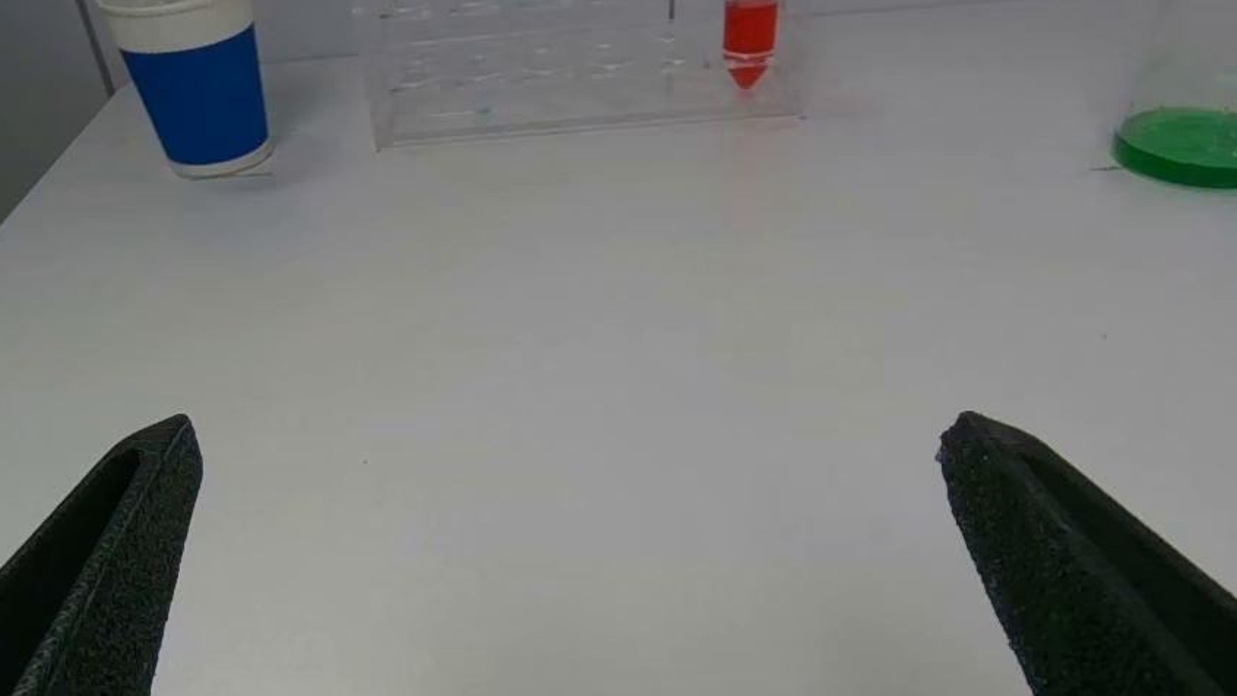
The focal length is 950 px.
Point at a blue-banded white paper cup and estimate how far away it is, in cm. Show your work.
Location: (176, 9)
Opposite edges: (134, 80), (258, 63)
Span in pixels = sqrt((258 - 134)^2 + (80 - 63)^2) = 125 px
True span: about 6.6 cm
Distance from the camera = focal length * true span / span in pixels = 950 * 6.6 / 125 = 50.2 cm
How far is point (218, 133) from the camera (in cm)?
51.5
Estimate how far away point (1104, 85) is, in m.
0.53
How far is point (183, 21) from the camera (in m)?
0.47
